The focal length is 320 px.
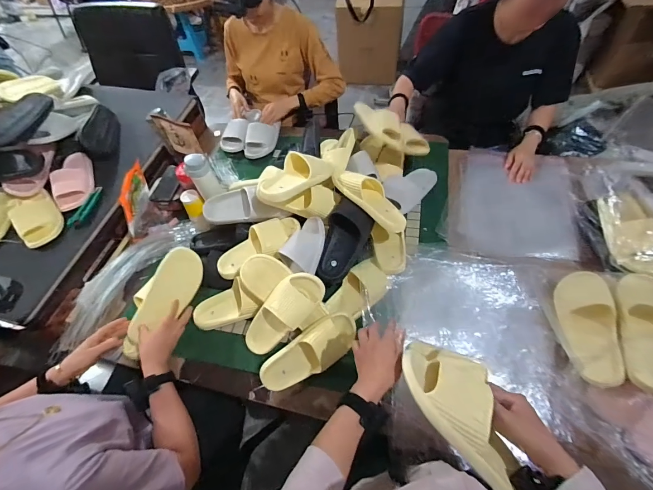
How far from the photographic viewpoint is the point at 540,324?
2.379 feet

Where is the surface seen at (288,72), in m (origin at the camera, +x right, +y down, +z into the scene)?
(-0.141, -0.634, 1.186)

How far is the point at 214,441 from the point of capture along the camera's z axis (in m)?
0.89

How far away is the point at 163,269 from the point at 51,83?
35.49 inches

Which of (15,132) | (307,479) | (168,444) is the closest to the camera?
(307,479)

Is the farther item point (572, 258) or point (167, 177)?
point (167, 177)

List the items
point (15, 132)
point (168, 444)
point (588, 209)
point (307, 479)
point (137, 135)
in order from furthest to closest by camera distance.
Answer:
point (137, 135) → point (15, 132) → point (588, 209) → point (168, 444) → point (307, 479)

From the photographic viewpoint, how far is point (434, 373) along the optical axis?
0.50 m

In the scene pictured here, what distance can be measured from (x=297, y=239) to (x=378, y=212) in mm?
211

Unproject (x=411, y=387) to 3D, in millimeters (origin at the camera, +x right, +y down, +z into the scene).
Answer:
(124, 207, 470)

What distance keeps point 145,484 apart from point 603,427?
814mm

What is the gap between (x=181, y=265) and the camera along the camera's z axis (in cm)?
79.0

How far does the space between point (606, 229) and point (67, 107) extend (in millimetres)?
1555

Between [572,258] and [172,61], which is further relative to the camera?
[172,61]

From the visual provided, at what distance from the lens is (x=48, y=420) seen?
53.6 centimetres

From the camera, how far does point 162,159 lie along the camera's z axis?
1103 millimetres

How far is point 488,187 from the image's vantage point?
1.03 m

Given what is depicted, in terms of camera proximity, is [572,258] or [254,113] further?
[254,113]

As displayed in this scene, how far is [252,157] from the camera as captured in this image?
114.2 cm

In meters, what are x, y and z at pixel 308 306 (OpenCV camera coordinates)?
(-0.039, 0.137, 0.716)

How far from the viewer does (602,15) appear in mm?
1437

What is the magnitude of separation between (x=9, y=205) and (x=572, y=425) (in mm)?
1505

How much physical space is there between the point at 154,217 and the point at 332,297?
623 millimetres
